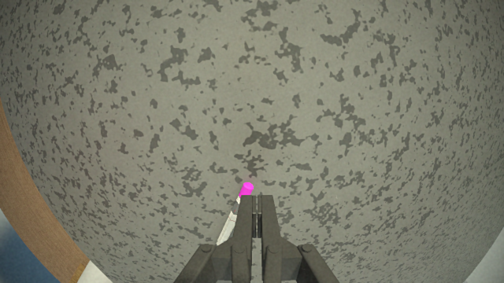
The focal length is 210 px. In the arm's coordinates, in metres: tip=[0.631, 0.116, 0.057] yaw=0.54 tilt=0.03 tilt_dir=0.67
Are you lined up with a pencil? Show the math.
Pencil: at (232, 215)
Where the gripper would land: (255, 188)
Gap right in the image: about -0.018 m
Gap up in the image: about -0.021 m
Image right, in the arm's axes = (cos(yaw), sin(yaw)) = (cos(0.54), sin(0.54)) = (0.858, 0.514)
Image up, in the arm's axes = (-sin(yaw), cos(yaw)) = (-0.514, 0.858)
Move = gap right * image right + gap up * image up = -0.018 * (0.858, 0.514) + (-0.021) * (-0.514, 0.858) = (-0.005, -0.027) m
New position = tip + move = (0.631, 0.116) + (-0.005, -0.027) = (0.626, 0.089) m
Length of the move = sqrt((-0.005)^2 + (-0.027)^2) = 0.027 m
Lined up (within 0.02 m)? 0.027 >= 0.02, so no
